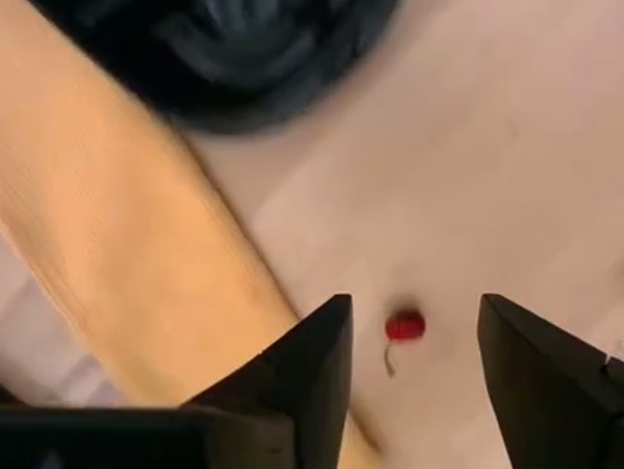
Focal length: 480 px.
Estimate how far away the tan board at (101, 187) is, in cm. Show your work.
Real size ≈ 10.6 cm
Endpoints: (21, 253), (172, 131)
Size in pixels = √((172 - 21)² + (253 - 131)²) = 194 px
Distance = focal length × real size / size in pixels = 480 × 10.6 / 194 = 26.2 cm
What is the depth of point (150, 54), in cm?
23.1
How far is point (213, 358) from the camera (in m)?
0.28
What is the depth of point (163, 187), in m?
0.26
